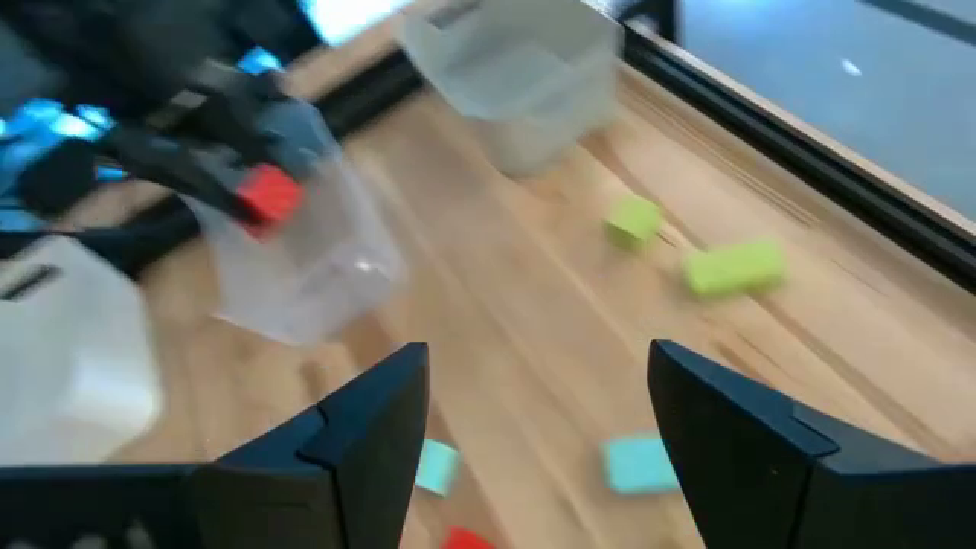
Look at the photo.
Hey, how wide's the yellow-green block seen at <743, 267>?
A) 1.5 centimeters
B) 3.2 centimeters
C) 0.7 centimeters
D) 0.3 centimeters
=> B
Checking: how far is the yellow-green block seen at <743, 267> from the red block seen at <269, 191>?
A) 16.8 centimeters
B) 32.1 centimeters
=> B
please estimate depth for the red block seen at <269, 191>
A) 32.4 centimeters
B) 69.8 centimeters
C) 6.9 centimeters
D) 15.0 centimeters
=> A
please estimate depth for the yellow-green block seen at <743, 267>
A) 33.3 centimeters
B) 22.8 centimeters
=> A
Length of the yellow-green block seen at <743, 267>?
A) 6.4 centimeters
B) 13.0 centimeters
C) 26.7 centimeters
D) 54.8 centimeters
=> A
